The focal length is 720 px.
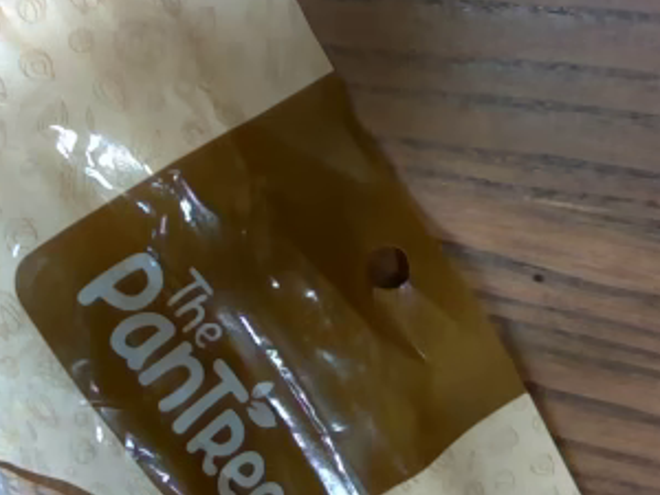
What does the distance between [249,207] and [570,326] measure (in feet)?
0.21

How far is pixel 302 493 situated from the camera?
0.415 feet

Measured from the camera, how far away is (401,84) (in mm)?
126

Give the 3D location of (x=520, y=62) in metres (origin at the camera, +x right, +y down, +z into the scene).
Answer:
(0.032, -0.031, 0.125)

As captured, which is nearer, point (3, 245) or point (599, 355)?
point (3, 245)

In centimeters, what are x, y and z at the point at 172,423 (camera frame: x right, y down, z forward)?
(-2.7, 3.0, 11.9)

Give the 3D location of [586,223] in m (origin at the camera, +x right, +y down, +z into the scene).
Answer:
(0.046, -0.004, 0.131)

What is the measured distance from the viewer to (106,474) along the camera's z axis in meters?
0.12

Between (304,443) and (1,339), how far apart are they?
0.06 m

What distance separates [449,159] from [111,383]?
70 millimetres

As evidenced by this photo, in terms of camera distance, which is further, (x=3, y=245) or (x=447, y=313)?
(x=447, y=313)

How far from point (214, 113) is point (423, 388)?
6.2 centimetres

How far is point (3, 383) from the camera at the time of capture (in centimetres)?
11.8

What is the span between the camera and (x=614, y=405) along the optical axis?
0.456 feet

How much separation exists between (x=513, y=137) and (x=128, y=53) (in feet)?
0.22

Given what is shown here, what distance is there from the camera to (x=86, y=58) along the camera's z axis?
0.11m

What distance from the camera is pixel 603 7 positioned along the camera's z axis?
12.2cm

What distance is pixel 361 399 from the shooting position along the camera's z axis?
0.415 feet

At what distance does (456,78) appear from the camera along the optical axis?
0.13 meters
